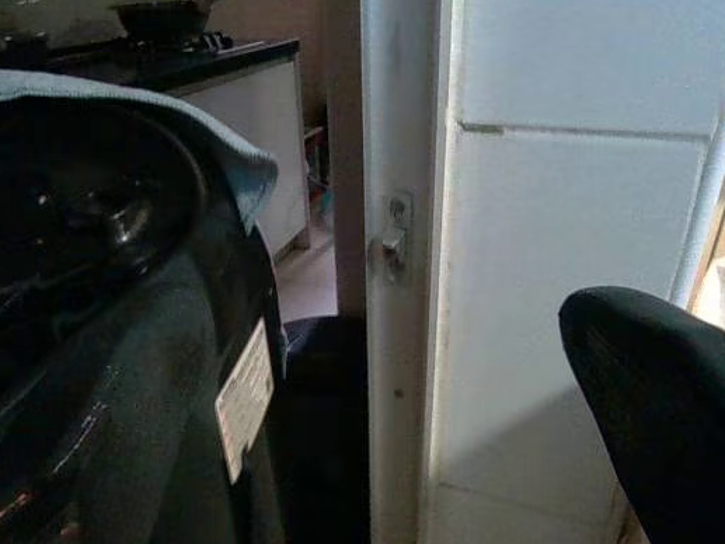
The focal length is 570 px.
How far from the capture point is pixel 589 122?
0.29 meters

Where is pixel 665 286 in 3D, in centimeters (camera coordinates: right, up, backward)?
(16.7, -0.8, -31.6)

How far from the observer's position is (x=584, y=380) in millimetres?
96

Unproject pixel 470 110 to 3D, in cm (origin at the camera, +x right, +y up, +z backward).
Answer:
(5.8, 8.6, -30.1)

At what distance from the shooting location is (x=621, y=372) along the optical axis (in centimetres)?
8.4

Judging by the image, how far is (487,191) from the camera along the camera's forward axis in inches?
12.61

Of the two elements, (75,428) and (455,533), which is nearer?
(75,428)

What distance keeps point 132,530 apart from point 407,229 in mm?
278

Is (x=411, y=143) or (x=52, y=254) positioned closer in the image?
(x=52, y=254)

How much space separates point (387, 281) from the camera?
35.7cm

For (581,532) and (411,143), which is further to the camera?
(581,532)

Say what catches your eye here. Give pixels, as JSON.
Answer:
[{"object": "pan", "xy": [168, 14]}]

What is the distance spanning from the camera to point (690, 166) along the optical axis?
0.28 m

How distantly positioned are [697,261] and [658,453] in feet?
0.90

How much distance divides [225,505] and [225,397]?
2.01 inches

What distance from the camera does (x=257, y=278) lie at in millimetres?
293

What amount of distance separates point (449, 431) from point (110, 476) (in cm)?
37.0

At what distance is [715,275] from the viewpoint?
39.3cm
